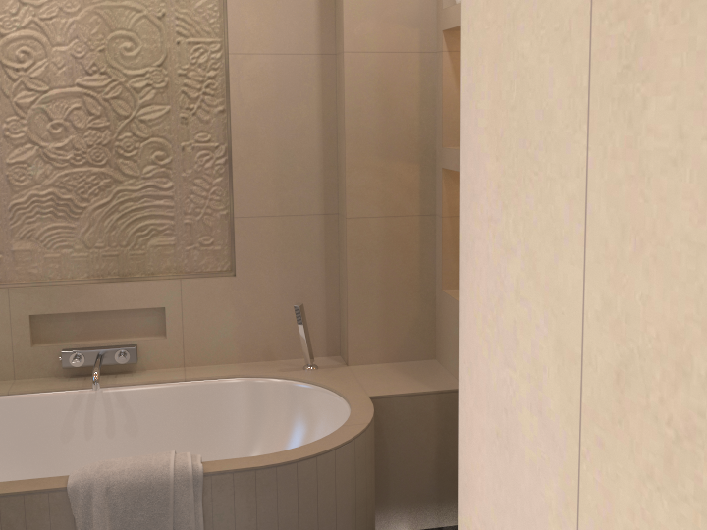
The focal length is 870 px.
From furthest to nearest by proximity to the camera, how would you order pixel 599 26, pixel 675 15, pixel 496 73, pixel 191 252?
pixel 191 252 > pixel 496 73 > pixel 599 26 > pixel 675 15

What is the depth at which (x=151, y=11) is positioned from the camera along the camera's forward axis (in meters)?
3.30

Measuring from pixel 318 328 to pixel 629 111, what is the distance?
10.7 feet

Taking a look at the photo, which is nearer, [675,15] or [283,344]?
[675,15]

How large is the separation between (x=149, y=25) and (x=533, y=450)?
310 centimetres

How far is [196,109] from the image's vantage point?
3.40 meters

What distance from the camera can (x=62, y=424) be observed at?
129 inches

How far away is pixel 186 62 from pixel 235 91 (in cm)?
22

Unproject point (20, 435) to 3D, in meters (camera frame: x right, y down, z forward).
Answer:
(-1.22, 0.62, 3.25)

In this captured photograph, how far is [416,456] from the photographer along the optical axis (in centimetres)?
323

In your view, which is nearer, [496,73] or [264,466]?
[496,73]

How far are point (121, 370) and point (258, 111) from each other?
1.16 m

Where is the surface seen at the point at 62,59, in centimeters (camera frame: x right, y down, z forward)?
(-109, -77, 327)

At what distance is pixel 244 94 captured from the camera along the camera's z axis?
11.2 feet

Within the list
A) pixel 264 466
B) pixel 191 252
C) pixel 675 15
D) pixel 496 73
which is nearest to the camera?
pixel 675 15

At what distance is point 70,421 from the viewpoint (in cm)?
329

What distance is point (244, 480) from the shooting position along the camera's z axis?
256 cm

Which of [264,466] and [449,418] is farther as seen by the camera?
[449,418]

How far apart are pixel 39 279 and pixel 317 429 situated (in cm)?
122

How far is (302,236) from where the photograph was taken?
11.6ft

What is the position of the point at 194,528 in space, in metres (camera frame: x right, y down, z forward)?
(-0.45, 0.74, 2.51)

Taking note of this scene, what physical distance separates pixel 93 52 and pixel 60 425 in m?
1.40

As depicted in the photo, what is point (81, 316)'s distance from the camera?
3.46 metres
